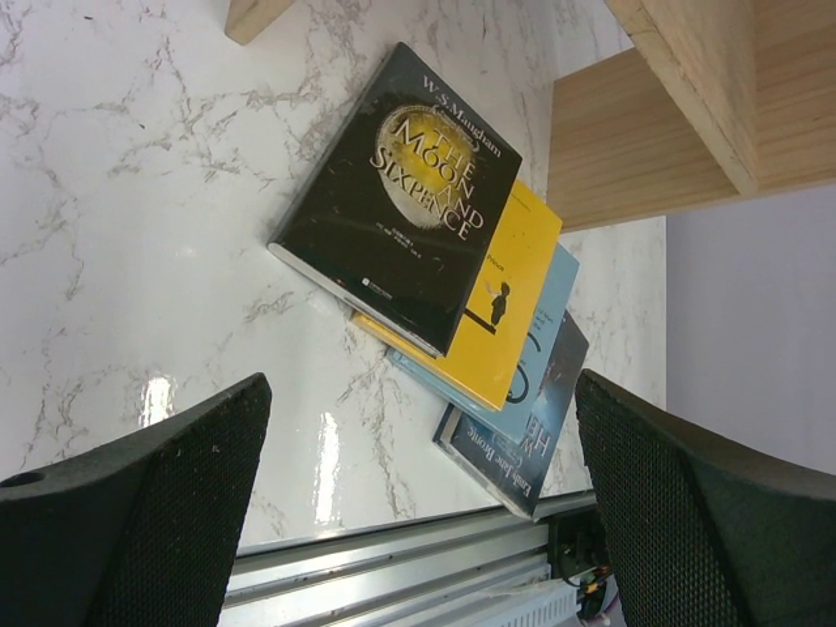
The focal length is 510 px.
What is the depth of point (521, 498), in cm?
49.3
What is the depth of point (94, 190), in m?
0.269
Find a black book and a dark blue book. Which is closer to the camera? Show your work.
Black book: pixel (389, 225), depth ~ 37.8 cm
Dark blue book: pixel (510, 469), depth ~ 48.1 cm
Depths: 37.8 < 48.1
Answer: black book
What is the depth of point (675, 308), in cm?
87.8
